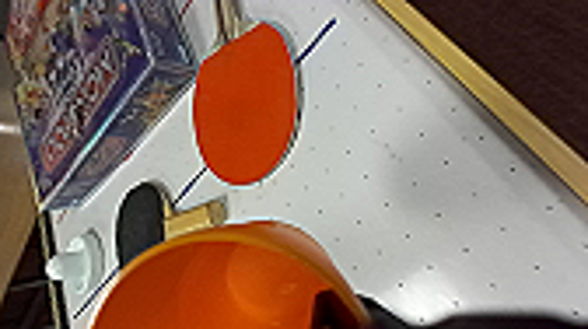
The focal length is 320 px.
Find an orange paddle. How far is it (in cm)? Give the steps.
Location: (246, 106)
Edges: (245, 26), (245, 183)
Apparent span = 183 − 26 = 157 px
Real span ≈ 16.0 cm
Depth = focal length × real span ÷ apparent span = 320 × 16.0 ÷ 157 = 32.6 cm
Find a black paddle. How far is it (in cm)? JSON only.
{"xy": [141, 218], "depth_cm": 43.7}
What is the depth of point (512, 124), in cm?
17.8
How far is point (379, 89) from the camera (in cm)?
24.1
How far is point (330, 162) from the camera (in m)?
0.266
